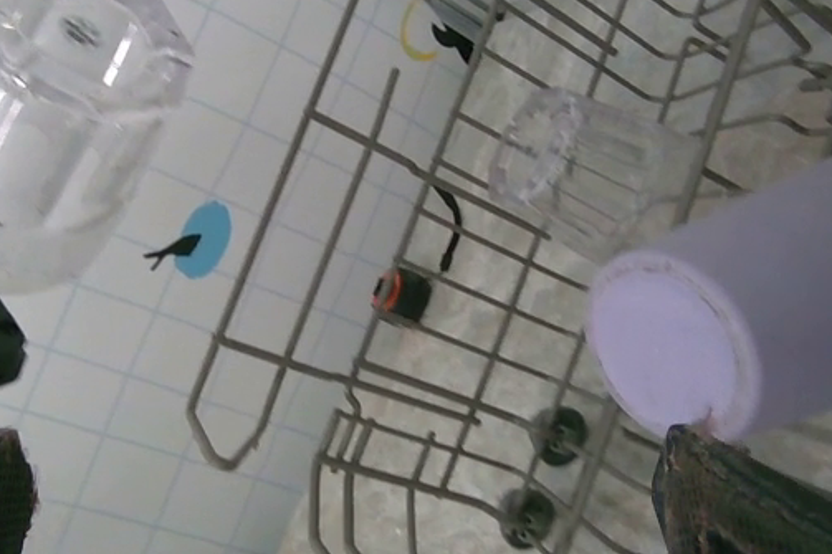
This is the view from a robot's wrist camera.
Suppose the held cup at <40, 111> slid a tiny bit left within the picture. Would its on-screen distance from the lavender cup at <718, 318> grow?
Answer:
Yes
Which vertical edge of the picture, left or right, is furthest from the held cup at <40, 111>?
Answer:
Right
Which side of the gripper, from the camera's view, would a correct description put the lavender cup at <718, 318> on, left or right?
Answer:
Right
